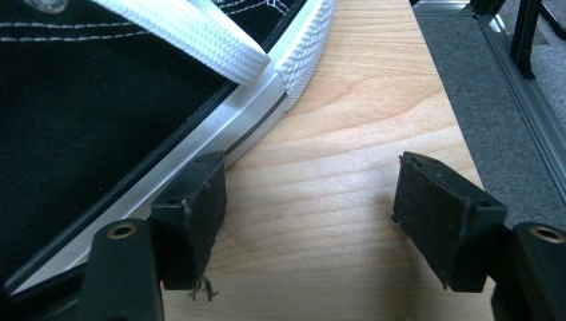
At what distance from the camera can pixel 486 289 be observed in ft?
0.276

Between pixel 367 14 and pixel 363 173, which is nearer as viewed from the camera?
pixel 363 173

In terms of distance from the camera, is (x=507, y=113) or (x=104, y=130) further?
(x=507, y=113)

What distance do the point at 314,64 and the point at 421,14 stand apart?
4.219 feet

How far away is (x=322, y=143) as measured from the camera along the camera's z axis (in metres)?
0.121

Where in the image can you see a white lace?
[186, 31]

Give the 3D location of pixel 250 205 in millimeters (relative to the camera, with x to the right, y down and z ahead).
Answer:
(-12, 17, 108)

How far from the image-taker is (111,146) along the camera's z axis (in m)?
0.077

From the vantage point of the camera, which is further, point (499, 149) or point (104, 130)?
point (499, 149)

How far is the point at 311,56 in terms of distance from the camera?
0.122m

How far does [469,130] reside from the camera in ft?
2.905

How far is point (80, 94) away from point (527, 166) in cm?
107.1

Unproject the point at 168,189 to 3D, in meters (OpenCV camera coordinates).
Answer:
(-0.026, 0.007, 0.068)

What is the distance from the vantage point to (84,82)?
0.071 m

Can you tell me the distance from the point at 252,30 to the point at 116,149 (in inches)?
2.32

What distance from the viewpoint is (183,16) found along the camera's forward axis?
0.066m

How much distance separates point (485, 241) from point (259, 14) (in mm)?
96

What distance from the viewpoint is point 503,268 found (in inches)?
2.44
